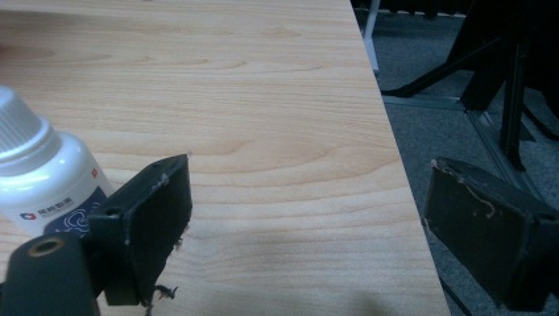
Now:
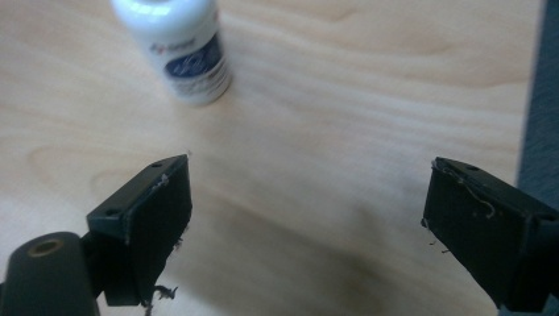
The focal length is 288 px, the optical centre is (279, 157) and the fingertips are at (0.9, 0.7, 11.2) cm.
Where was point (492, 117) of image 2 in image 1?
[385, 195]
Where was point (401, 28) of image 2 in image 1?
[286, 145]
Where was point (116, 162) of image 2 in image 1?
out of view
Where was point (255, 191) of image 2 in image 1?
out of view
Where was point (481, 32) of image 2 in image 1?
[350, 133]
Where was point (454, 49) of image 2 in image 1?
[334, 150]
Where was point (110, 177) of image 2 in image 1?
out of view
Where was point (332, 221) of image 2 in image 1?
out of view
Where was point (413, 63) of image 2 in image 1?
[304, 170]
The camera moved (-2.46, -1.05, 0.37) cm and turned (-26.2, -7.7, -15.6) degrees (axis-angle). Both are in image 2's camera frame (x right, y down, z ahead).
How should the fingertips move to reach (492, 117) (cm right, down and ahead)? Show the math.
Same point in image 1: (385, 195)
Lens distortion: small
Without the rotation = (385, 195) rotated by (26.2, 7.7, 15.6) degrees = (438, 96)
Parallax in x = 438 − 492 = -54 px
Pixels from centre = 438 − 279 = 159 px
Depth = (focal length × move right − pixels from centre × move ahead) ÷ parallax = (288 × (-2.46) − 159 × 0.37) ÷ (-54) = (-708.48 − 58.83) ÷ (-54) = -767.31 ÷ (-54) = 14.2 cm
Right of the camera ≈ 10.7 cm
Down from the camera ≈ -2.0 cm
From the fingertips = (right, down, depth) − fingertips = (10.7, -2.0, 14.2) − (0.9, 0.7, 11.2) = (9.8, -2.7, 3.0) cm
Between the fingers? no
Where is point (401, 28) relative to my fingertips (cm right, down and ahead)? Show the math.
Same point in image 1: (286, 145)
Lens distortion: small
Without the rotation = (286, 145) rotated by (26.2, 7.7, 15.6) degrees = (352, 9)
Parallax in x = 352 − 401 = -49 px
Pixels from centre = 352 − 279 = 73 px
Depth = (focal length × move right − pixels from centre × move ahead) ÷ parallax = (288 × (-2.46) − 73 × 0.37) ÷ (-49) = (-708.48 − 27.01) ÷ (-49) = -735.49 ÷ (-49) = 15.0 cm
Right of the camera = (x − centre x) × depth ÷ focal length = (401 − 279) × 15.0 ÷ 288 = 6.4 cm
Down from the camera = (y − centre y) × depth ÷ focal length = (28 − 157) × 15.0 ÷ 288 = -6.7 cm
From the fingertips = (right, down, depth) − fingertips = (6.4, -6.7, 15.0) − (0.9, 0.7, 11.2) = (5.5, -7.4, 3.8) cm
Between the fingers? no
